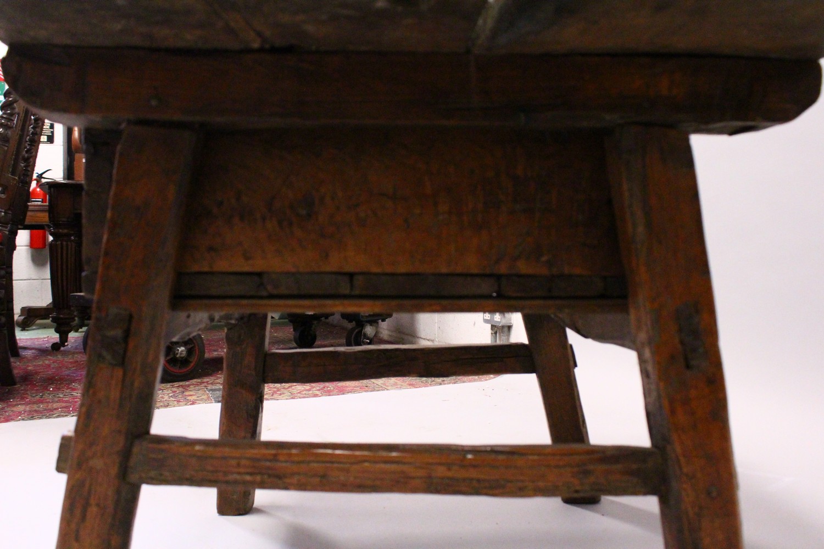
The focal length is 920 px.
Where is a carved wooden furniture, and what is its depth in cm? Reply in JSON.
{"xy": [59, 258], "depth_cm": 403.0}
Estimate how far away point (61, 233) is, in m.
4.038
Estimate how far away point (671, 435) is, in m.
1.492
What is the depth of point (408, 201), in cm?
155.2
